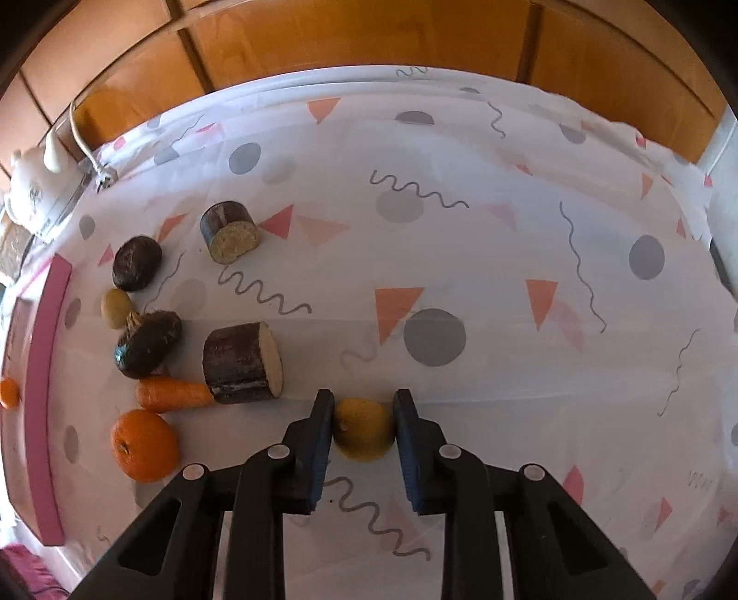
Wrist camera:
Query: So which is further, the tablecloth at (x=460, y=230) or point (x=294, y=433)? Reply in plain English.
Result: It's the tablecloth at (x=460, y=230).
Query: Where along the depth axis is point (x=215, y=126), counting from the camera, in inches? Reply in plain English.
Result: Somewhere near 7.0 inches.
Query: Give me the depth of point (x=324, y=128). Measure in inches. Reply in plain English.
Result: It's 7.1 inches away.
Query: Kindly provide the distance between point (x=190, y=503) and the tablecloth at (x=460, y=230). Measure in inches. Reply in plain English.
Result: About 6.9 inches, straight-line.
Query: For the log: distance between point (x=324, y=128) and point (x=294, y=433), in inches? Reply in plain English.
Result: Estimated: 8.2 inches.
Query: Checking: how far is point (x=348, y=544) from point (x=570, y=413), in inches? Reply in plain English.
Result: It comes to 4.9 inches.
